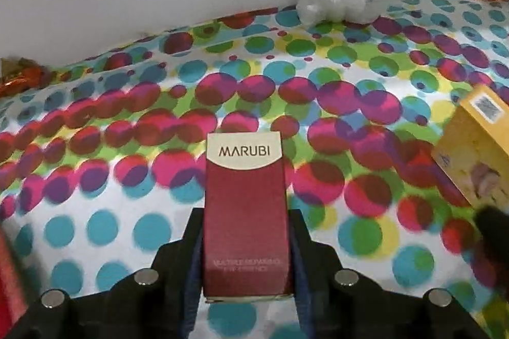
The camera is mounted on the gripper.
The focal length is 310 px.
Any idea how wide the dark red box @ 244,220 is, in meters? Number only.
0.028
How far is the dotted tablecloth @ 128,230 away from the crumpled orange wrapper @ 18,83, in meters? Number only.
0.228
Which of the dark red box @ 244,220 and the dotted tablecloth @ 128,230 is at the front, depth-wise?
dark red box
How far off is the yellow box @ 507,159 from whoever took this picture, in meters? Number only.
0.111
